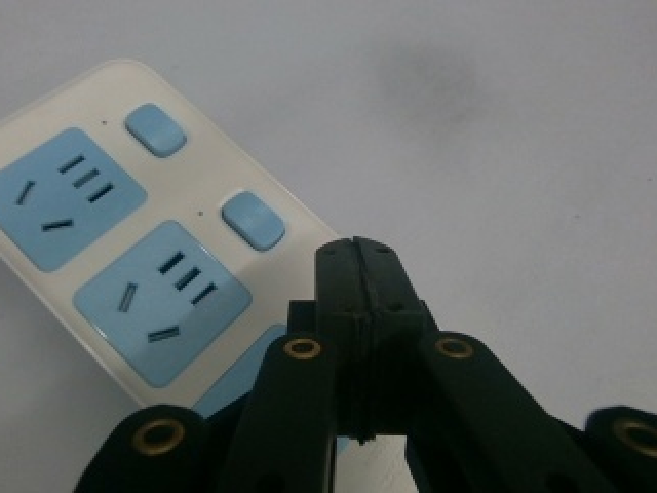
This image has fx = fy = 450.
length the blue switch at <150, 126> please
(Unit: inches) Number only. 0.7
Determine the physical width of the blue switch at <150, 126>. (Unit: inches) Number only. 0.4
Could you estimate how far the blue switch at <150, 126> is from the camera? (Unit: inches) Number only. 5.3
